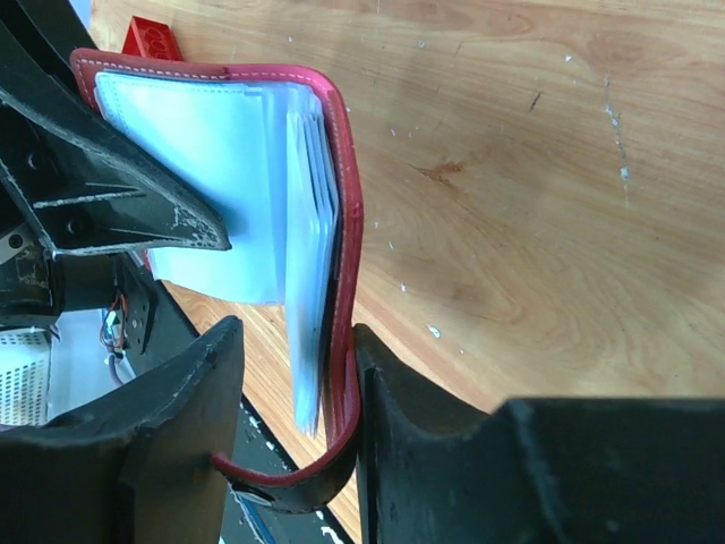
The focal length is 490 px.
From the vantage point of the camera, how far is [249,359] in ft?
1.121

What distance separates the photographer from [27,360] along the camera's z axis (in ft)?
2.593

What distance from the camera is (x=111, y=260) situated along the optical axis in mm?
501

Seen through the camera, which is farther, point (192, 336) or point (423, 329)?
point (192, 336)

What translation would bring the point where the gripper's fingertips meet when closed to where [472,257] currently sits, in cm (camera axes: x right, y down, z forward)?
(6.7, -2.3, 6.1)

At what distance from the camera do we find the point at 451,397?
9.0 centimetres

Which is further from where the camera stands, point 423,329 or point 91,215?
point 423,329

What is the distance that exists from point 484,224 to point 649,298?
2.55 inches

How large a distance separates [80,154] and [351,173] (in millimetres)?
109

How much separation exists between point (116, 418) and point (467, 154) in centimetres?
17.5

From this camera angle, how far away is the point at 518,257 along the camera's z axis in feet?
0.641

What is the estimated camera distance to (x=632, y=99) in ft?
0.541

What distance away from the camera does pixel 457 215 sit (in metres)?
0.214

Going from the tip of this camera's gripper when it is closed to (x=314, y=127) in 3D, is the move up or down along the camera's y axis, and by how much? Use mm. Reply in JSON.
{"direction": "up", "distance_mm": 57}

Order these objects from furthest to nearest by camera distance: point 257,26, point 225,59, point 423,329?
point 225,59 > point 257,26 > point 423,329

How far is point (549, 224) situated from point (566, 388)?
0.196ft

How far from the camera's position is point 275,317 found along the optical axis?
315mm

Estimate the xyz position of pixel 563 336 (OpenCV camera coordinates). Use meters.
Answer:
(0.072, 0.023, 0.185)

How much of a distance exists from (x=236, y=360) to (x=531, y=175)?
5.10 inches

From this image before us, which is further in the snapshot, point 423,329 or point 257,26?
point 257,26

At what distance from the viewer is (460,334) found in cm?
21.6

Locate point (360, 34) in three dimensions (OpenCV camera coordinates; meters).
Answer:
(-0.001, -0.121, 0.247)

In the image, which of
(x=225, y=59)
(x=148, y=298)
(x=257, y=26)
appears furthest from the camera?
(x=148, y=298)

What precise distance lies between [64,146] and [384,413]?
161mm

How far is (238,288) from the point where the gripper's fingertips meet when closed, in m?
0.048

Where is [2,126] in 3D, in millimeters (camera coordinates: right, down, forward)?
(-128, -52, 160)

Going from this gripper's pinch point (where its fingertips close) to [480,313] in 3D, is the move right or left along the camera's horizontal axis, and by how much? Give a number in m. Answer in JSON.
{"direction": "right", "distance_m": 0.070}
